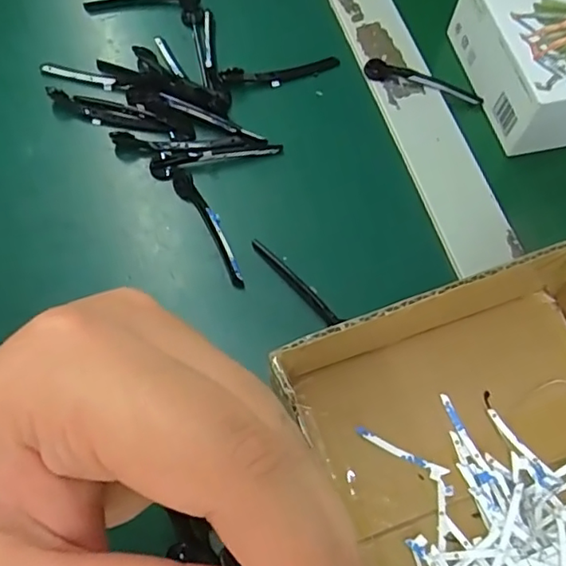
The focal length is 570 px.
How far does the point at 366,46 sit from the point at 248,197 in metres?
0.127

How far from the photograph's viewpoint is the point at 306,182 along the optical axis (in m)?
0.334

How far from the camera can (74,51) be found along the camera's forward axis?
1.168 feet

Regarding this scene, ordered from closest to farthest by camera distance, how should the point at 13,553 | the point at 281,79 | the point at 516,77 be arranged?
the point at 13,553 → the point at 516,77 → the point at 281,79

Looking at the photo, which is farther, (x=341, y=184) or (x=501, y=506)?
(x=341, y=184)

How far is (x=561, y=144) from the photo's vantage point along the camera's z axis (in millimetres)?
344

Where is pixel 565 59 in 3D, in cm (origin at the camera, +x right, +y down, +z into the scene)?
(15.4, -12.2, 31.3)

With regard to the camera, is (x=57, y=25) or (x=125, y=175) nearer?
(x=125, y=175)

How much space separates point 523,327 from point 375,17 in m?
0.220

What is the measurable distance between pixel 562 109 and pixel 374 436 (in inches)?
8.00

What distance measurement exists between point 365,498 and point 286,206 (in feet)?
0.541

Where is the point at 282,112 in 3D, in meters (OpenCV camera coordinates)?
(0.000, -0.102, 0.343)

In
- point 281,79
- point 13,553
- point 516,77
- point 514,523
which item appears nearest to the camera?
point 13,553

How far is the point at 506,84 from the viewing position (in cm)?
32.7

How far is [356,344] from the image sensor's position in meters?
0.278

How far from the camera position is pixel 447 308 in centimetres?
28.5

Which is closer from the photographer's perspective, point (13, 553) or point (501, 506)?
point (13, 553)

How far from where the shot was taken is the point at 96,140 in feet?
1.106

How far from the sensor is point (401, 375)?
27.5 cm

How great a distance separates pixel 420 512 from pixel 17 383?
0.205 m

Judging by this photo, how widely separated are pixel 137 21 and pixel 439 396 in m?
0.293

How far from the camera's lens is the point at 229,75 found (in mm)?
339

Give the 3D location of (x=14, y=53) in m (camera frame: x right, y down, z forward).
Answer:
(-0.170, -0.146, 0.363)
